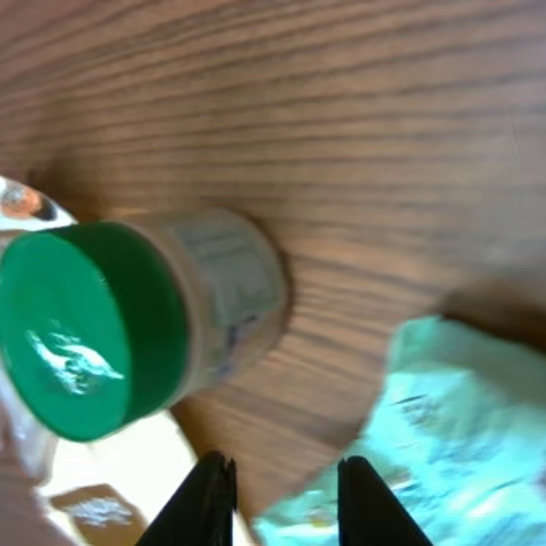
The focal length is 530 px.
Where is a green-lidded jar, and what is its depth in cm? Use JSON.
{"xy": [139, 299], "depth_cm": 14.6}
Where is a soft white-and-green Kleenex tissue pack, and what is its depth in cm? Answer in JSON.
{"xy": [495, 443], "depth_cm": 13.7}
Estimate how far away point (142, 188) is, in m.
0.242
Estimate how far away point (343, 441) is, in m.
0.212
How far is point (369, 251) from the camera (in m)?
0.190
